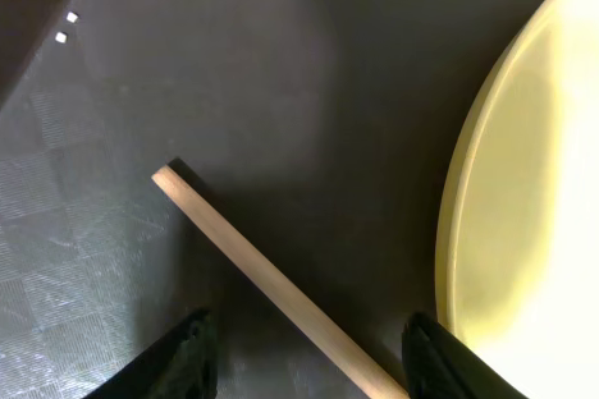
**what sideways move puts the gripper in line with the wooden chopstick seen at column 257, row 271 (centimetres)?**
1.2 centimetres left.

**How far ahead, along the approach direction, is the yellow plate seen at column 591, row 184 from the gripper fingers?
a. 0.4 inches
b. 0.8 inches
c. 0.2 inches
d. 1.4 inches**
d. 1.4 inches

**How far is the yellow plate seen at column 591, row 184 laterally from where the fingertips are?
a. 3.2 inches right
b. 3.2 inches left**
a. 3.2 inches right

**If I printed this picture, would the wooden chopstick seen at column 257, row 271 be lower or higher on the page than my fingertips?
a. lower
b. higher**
b. higher

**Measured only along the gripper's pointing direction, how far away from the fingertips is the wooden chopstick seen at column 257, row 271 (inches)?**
0.4 inches.

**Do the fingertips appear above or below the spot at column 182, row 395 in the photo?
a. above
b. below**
a. above

